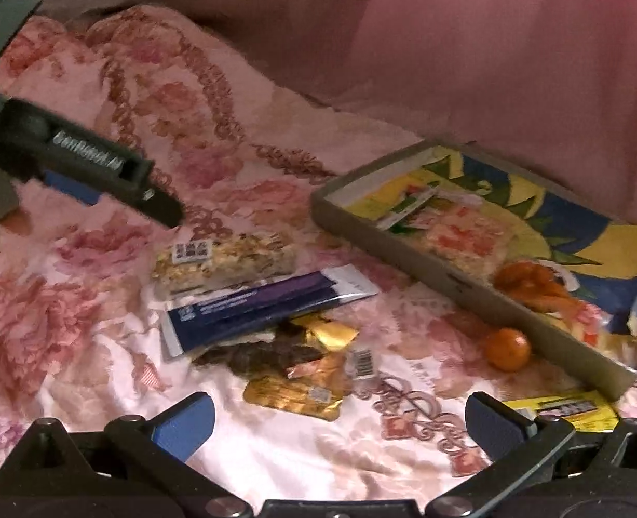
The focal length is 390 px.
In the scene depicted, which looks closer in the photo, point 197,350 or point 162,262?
point 197,350

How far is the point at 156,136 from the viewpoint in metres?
0.52

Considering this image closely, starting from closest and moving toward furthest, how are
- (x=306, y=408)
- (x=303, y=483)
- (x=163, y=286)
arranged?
(x=303, y=483) → (x=306, y=408) → (x=163, y=286)

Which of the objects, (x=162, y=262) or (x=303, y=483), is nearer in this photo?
(x=303, y=483)

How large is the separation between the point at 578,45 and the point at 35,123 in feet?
2.28

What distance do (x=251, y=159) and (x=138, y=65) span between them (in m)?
0.26

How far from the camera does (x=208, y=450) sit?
0.19 m

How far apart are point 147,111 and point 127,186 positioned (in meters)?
0.45

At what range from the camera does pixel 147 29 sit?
1.939 feet

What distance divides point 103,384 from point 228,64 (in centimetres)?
59.1

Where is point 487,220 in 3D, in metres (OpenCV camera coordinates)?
(0.172, -0.042, 0.370)

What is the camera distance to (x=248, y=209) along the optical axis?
0.42 metres

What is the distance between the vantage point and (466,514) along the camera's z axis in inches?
1.90

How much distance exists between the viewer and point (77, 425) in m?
0.19

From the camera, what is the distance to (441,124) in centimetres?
65.8

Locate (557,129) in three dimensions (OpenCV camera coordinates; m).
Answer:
(0.385, -0.224, 0.523)

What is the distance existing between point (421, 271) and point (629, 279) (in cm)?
24.8

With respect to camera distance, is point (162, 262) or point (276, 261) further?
point (276, 261)

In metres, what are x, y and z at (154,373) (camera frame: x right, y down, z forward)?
(-0.107, 0.072, 0.227)

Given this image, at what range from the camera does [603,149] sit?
462 millimetres

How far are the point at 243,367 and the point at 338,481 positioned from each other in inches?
3.87

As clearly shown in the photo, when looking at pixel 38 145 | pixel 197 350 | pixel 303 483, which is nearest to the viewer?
pixel 38 145

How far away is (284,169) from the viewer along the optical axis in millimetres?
499
